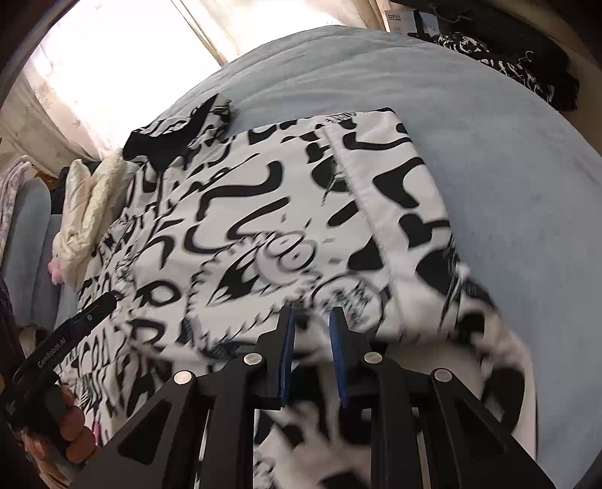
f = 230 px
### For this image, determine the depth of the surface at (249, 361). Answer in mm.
I'd say 75 mm.

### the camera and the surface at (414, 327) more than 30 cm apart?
No.

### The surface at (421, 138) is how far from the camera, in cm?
It's about 20.4 cm away.

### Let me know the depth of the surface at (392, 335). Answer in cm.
Maybe 11.8 cm.

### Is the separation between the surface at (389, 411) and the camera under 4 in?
Yes.

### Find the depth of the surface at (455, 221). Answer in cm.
It's roughly 15.6 cm from the lens.

